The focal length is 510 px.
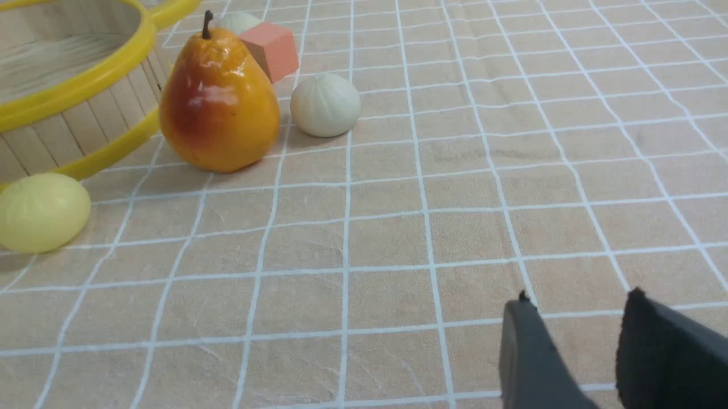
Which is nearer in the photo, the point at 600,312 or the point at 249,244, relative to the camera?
the point at 600,312

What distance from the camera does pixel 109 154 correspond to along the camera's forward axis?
0.371m

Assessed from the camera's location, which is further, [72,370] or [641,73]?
[641,73]

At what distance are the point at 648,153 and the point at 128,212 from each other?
0.333m

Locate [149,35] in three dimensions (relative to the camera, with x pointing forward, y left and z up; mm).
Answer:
(387, 168, 133)

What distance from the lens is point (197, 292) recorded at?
27.9cm

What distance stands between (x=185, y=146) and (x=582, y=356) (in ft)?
0.834

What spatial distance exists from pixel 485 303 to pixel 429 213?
0.235 feet

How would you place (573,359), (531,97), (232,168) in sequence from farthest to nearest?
(531,97) → (232,168) → (573,359)

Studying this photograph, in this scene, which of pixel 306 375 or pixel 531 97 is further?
pixel 531 97

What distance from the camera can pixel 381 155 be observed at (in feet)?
1.157

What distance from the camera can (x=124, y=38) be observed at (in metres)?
0.446

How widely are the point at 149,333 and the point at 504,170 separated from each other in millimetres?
225

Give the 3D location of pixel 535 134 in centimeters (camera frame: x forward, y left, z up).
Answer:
(35.4, -11.0, 5.4)

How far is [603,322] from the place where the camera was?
0.241m

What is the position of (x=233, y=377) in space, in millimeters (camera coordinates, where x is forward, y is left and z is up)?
(239, 65, -76)

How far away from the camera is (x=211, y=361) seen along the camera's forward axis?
0.808 feet

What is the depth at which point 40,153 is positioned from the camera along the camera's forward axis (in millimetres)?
337

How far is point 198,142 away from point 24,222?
105mm

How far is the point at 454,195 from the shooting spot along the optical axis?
1.036ft

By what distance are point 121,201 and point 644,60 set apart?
0.402m

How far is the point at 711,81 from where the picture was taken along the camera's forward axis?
379 millimetres

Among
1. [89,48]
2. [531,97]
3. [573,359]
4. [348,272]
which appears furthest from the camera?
[89,48]
